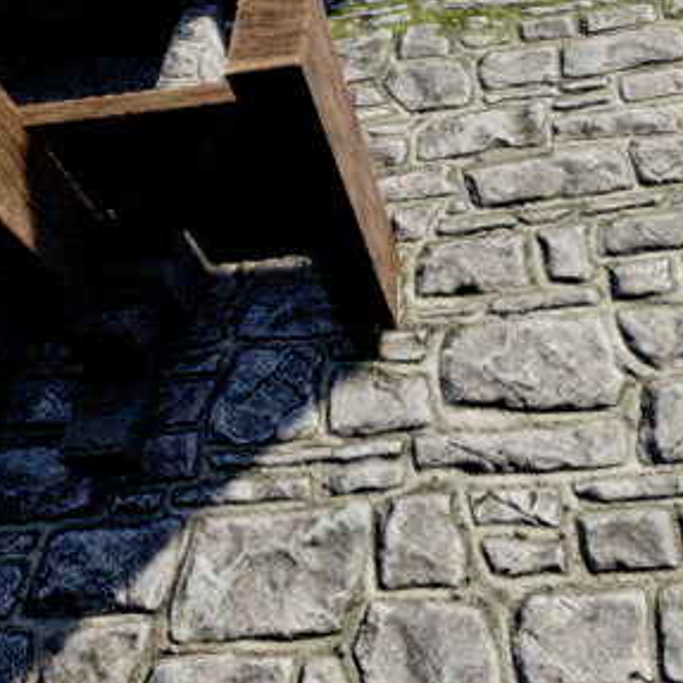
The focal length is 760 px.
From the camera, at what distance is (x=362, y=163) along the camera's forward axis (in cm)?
352

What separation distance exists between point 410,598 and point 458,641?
264mm

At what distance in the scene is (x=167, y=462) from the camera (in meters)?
4.04

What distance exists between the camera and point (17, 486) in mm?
4199

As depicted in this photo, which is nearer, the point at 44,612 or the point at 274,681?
the point at 274,681

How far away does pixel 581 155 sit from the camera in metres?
4.39

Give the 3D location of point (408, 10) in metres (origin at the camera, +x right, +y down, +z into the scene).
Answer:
(0.51, -2.52, 5.53)

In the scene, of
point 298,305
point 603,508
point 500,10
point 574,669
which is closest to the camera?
point 574,669

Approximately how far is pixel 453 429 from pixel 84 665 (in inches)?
73.8

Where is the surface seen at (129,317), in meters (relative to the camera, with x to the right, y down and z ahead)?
(-1.04, -0.14, 4.06)

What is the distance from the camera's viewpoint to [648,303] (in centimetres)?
378

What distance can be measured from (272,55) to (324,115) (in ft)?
1.05

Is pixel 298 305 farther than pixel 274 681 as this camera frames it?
Yes

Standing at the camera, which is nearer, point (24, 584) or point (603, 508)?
point (603, 508)

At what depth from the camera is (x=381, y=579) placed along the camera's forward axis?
3.46 metres

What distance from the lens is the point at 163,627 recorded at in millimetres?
3629

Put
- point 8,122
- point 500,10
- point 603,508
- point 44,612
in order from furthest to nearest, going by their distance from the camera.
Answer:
1. point 500,10
2. point 44,612
3. point 8,122
4. point 603,508

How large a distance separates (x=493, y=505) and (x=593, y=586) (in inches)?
21.2

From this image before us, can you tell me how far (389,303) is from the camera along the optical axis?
392 centimetres

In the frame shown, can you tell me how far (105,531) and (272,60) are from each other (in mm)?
2421

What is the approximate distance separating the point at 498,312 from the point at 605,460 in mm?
956

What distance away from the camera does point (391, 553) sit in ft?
11.5

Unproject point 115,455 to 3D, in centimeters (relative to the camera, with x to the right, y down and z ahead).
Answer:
(-103, 51, 387)
